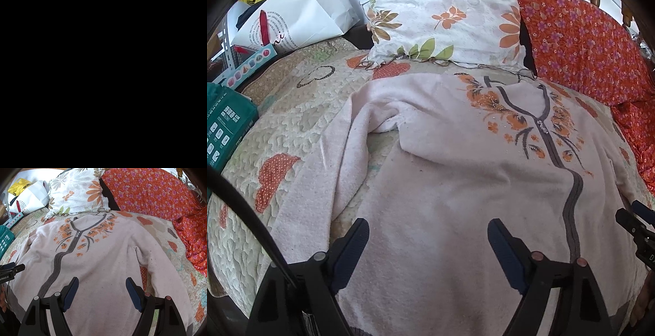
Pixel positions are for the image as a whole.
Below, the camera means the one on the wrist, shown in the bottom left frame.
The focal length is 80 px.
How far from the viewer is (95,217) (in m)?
0.312

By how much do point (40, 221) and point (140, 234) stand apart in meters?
0.629

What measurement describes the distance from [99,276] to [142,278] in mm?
101

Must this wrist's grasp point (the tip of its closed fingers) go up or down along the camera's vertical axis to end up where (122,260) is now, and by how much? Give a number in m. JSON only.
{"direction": "up", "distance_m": 0.030}

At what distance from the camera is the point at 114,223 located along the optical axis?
0.933 feet

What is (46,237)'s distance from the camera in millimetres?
268

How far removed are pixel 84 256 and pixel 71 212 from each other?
367mm

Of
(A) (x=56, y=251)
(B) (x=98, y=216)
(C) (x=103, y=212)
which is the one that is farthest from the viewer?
(C) (x=103, y=212)

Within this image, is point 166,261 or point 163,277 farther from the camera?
point 166,261

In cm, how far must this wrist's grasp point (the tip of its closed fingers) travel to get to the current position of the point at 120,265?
5.2

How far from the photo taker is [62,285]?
138mm

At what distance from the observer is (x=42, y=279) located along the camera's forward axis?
0.150 meters

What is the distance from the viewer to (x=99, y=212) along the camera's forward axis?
0.376 m

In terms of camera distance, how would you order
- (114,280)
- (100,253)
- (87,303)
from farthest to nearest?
(100,253) → (114,280) → (87,303)

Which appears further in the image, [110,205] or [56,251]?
[110,205]

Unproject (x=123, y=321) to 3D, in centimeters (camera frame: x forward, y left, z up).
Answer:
(10.2, -3.8, -11.3)

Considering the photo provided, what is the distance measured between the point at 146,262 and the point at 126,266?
0.189 ft

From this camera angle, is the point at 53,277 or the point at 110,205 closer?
the point at 53,277

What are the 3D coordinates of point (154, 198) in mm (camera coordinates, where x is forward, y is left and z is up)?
(305, -323, 360)

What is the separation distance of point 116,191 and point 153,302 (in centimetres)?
53.5

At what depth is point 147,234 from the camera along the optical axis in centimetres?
23.0

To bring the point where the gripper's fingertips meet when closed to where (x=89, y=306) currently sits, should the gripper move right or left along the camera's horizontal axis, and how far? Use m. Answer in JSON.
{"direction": "left", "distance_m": 0.023}

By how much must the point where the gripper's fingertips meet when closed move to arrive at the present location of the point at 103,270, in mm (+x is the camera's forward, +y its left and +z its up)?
(32, -2, 9)

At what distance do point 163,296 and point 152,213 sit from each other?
50.8 centimetres

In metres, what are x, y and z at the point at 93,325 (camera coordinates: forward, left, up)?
(0.099, 0.015, -0.117)

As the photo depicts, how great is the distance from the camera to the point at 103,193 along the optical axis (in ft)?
1.211

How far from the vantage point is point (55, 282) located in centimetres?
14.5
